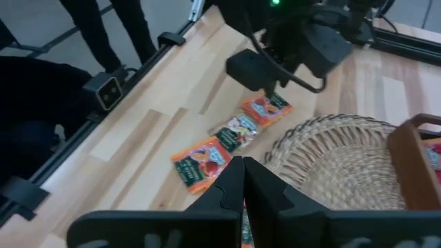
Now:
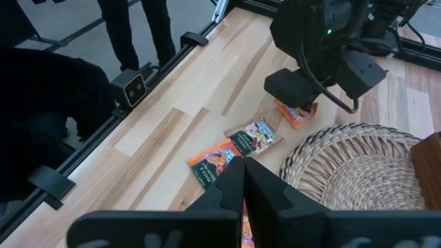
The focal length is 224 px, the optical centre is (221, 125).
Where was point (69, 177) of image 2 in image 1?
[42, 186]
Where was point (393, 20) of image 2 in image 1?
[367, 11]
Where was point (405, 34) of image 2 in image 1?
[380, 25]
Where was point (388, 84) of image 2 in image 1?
[365, 74]
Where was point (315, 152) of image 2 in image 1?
[294, 146]
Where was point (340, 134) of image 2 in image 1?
[319, 126]
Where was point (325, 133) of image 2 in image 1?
[304, 127]
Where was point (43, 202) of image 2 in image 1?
[15, 214]
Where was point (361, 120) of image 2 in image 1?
[339, 112]
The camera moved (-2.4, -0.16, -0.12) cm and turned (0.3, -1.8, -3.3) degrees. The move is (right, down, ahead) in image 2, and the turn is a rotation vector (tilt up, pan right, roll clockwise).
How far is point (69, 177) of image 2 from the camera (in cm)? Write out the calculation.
Same point in image 1: (42, 186)
Lens distortion: small
With the camera's turn undone = (42, 186) rotated by (-0.3, 1.8, 3.3) degrees = (50, 176)
Shift in x = 50 - 69 = -19 px
Pixels from centre = 50 - 221 = -171 px
Depth = (focal length * move right - pixels from centre * move ahead) / shift = (224 * (-2.4) - (-171) * (-0.12)) / (-19) = (-537.6 - 20.52) / (-19) = -558.12 / (-19) = 29.4 cm
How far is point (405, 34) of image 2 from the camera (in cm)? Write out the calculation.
Same point in image 1: (380, 25)
Lens distortion: small
With the camera's turn undone = (380, 25) rotated by (-0.3, 1.8, 3.3) degrees = (396, 34)
Shift in x = 396 - 405 = -9 px, too small to triangulate
Estimated depth ~ 57.8 cm
